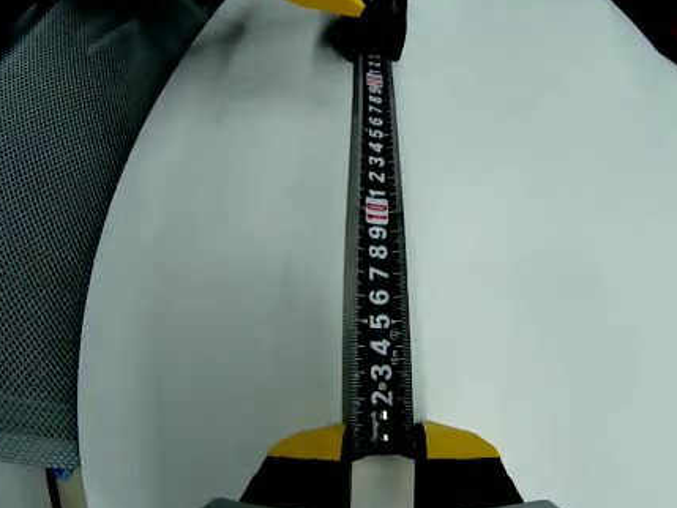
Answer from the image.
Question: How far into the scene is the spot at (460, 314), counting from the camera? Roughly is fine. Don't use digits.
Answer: fourteen centimetres

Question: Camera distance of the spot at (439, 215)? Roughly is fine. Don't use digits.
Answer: sixteen centimetres

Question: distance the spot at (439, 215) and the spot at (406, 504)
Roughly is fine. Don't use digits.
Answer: fourteen centimetres

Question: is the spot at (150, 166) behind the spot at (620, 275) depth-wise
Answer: yes

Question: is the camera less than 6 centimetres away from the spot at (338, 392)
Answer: no

